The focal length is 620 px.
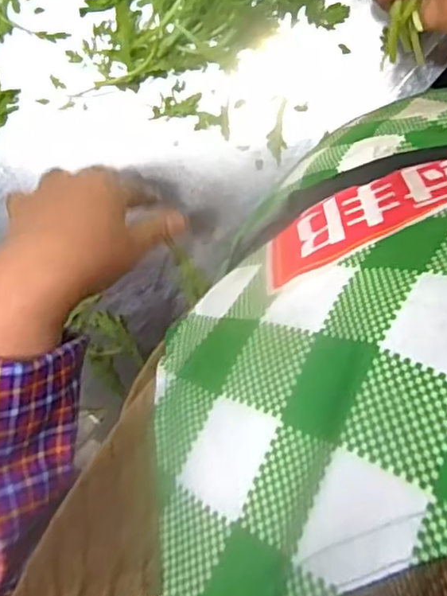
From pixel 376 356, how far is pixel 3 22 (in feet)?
1.454

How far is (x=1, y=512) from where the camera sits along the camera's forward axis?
13.68 inches

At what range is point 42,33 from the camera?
0.483 m

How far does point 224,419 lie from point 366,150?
17.8 cm

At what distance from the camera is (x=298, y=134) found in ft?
1.554

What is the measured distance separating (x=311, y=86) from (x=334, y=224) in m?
0.233

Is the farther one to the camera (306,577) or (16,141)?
(16,141)

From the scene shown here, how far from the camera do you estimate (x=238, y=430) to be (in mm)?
225

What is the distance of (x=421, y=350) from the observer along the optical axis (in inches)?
7.64

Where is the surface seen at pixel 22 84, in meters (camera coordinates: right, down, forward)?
(-0.170, -0.181, 0.502)

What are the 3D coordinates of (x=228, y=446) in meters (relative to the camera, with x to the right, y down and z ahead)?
(0.002, 0.046, 0.225)

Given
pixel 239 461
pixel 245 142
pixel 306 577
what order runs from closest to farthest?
pixel 306 577 < pixel 239 461 < pixel 245 142

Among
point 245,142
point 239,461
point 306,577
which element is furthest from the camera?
point 245,142

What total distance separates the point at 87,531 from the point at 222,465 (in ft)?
0.204

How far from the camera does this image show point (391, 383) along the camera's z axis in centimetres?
19.4

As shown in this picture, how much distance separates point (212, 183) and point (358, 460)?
340 mm

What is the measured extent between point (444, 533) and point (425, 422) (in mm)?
27

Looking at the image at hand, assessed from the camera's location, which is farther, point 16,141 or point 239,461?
point 16,141

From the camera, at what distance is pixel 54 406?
35.6 cm

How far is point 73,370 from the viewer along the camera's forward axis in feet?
1.191

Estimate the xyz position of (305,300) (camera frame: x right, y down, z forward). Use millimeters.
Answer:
(31, -1, 239)

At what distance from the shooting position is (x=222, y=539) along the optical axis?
0.696 feet
